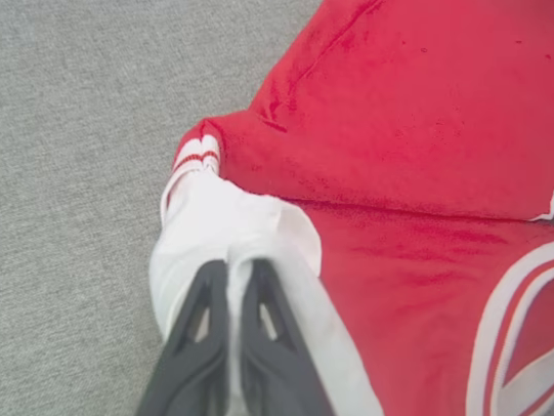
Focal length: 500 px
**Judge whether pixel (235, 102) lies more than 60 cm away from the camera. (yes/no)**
no

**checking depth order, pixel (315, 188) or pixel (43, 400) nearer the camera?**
pixel (43, 400)

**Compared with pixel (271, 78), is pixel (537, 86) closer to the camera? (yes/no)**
no

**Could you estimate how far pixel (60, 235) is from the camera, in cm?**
20.0 cm

